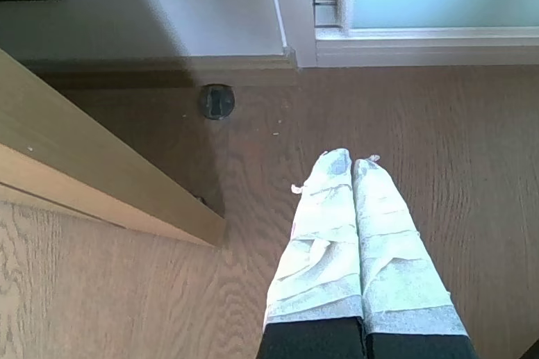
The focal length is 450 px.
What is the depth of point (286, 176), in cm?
73.0
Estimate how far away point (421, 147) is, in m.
0.73
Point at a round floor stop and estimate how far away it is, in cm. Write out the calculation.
Pixel: (215, 102)
Edges: (198, 102), (235, 102)
Span in the image = 235 - 198 = 37 px
Physical span ~ 6.1 cm
Depth = focal length * physical span / span in the image = 450 * 6.1 / 37 = 74.2 cm
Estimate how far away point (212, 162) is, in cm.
74.2
